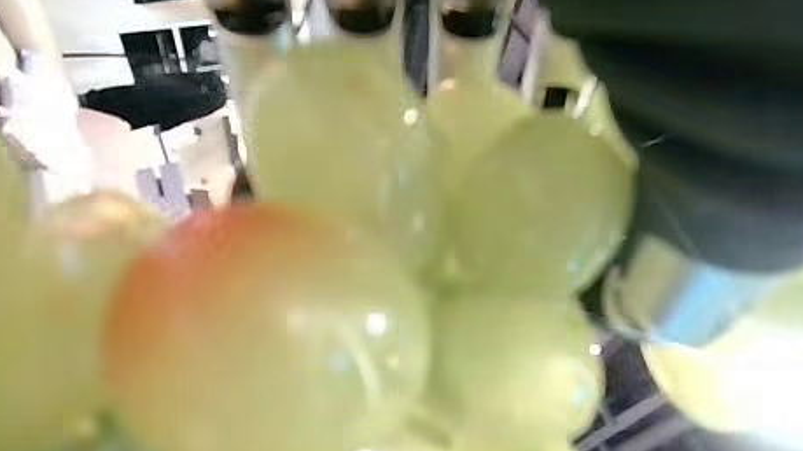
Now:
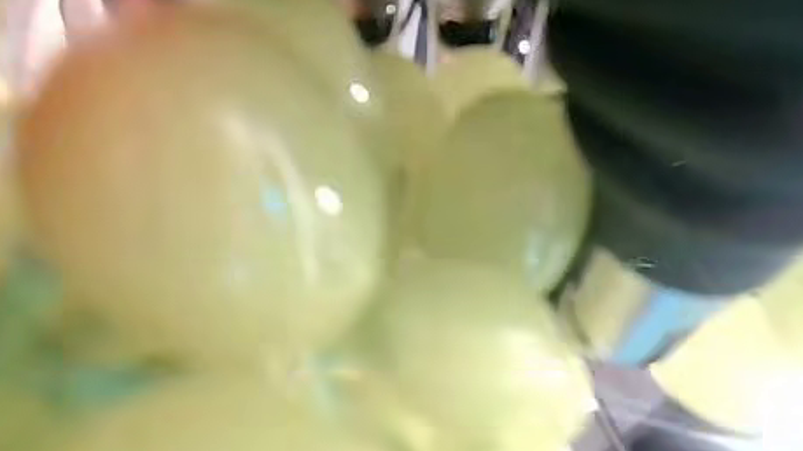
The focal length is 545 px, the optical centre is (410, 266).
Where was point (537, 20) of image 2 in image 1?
on the gripper
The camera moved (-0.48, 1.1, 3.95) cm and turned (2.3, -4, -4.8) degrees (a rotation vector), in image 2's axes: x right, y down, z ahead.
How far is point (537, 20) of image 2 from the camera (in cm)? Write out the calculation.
Match in image 1: it moves with the camera, so can't triangulate
Depth by eye ≈ 6.3 cm
